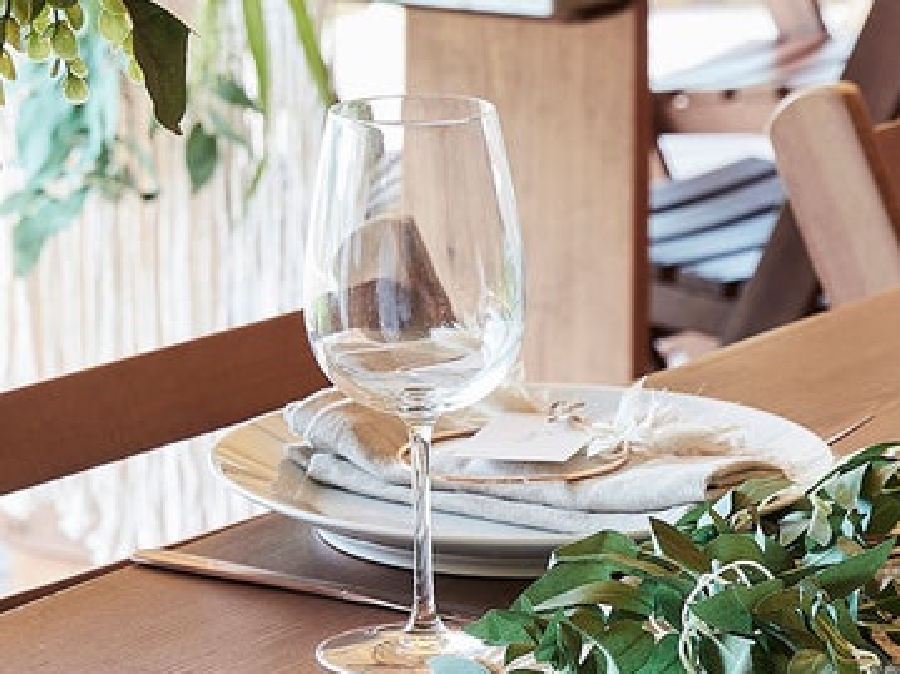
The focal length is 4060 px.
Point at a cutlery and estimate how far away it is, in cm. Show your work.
Pixel: (269, 580)
Edges: (131, 554), (475, 617)
Size in the image = √((475 − 131)² + (617 − 554)²) = 350 px
Real size ≈ 14.9 cm
Depth = focal length × real size ÷ size in the image = 4060 × 14.9 ÷ 350 = 172.8 cm
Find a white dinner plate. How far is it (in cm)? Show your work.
Pixel: (475, 537)
Edges: (234, 487), (831, 452)
Size in the image = √((831 − 234)² + (487 − 452)²) = 598 px
Real size ≈ 25.6 cm
Depth = focal length × real size ÷ size in the image = 4060 × 25.6 ÷ 598 = 173.8 cm
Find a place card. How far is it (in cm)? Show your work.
Pixel: (525, 439)
Edges: (447, 439), (590, 437)
Size in the image = √((590 − 447)² + (439 − 437)²) = 143 px
Real size ≈ 6.2 cm
Depth = focal length × real size ÷ size in the image = 4060 × 6.2 ÷ 143 = 176.0 cm
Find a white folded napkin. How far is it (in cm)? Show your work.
Pixel: (535, 502)
Edges: (294, 452), (785, 472)
Size in the image = √((785 − 294)² + (472 − 452)²) = 491 px
Real size ≈ 21.1 cm
Depth = focal length × real size ÷ size in the image = 4060 × 21.1 ÷ 491 = 174.5 cm
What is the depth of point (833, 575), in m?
1.504
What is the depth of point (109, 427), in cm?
189.6
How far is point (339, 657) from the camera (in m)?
1.607
